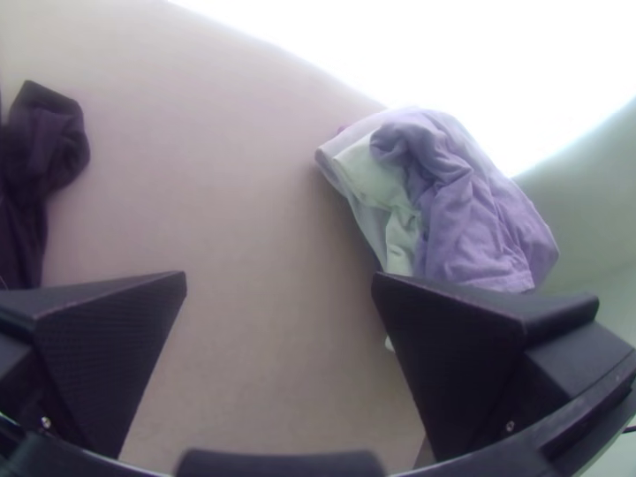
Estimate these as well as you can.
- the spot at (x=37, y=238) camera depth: 20.2 cm
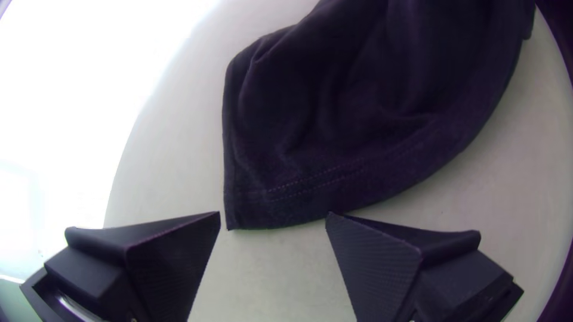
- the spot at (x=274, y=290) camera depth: 12.2 cm
